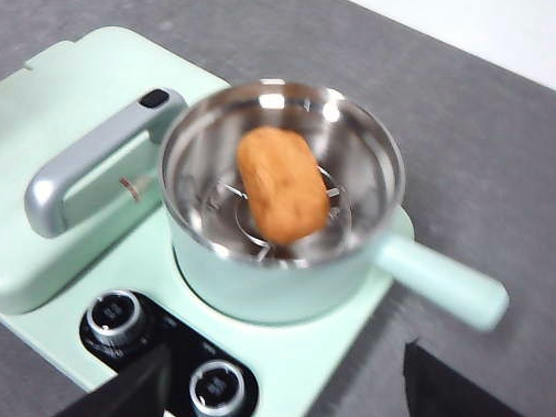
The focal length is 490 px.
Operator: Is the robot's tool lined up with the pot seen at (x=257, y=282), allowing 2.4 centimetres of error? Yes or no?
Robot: no
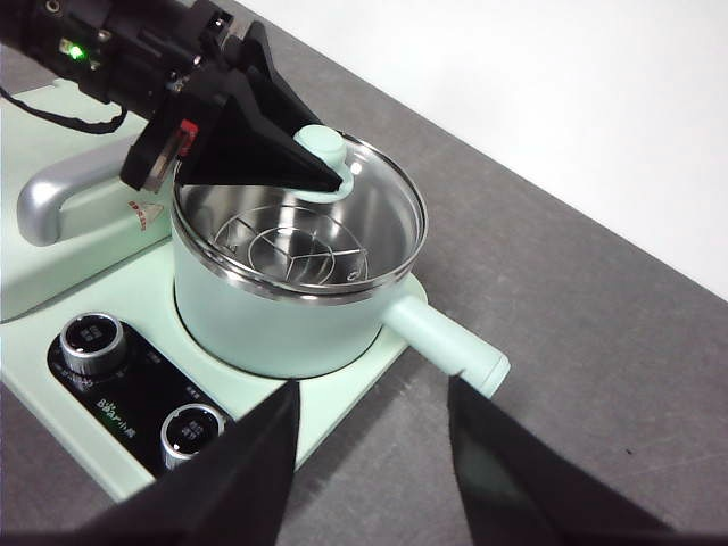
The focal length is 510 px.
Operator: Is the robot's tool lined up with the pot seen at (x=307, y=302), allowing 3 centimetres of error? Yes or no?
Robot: no
